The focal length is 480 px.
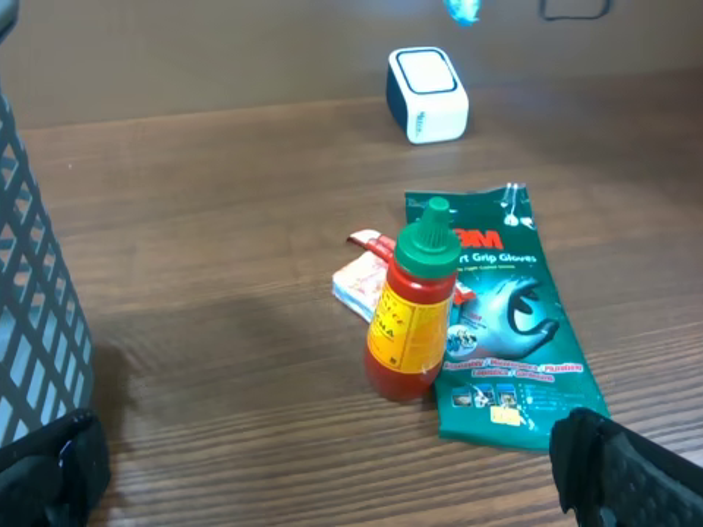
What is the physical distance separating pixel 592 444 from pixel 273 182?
1.764ft

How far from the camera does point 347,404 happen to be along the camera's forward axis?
1.249ft

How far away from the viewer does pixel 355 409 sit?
14.92 inches

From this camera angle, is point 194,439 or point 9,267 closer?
point 9,267

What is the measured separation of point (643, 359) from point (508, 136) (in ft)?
1.24

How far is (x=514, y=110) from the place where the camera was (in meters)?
0.74

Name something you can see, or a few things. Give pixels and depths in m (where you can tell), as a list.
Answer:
- scanner (428,95): 0.634 m
- packet (463,12)

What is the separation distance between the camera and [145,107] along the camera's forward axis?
0.69m

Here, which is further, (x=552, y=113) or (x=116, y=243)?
(x=552, y=113)

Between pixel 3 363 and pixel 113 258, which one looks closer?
pixel 3 363

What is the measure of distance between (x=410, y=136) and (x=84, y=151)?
0.44 meters

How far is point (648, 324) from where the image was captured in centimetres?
45.3

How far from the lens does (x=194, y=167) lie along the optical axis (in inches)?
23.82

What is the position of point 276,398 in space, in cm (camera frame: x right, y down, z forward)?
(-6.1, 10.9, 38.2)

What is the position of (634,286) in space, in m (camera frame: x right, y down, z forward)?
(0.287, 0.023, 0.488)

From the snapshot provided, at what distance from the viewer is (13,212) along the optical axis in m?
0.25

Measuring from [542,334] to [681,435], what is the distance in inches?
4.92

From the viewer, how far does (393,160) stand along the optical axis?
63.2 centimetres
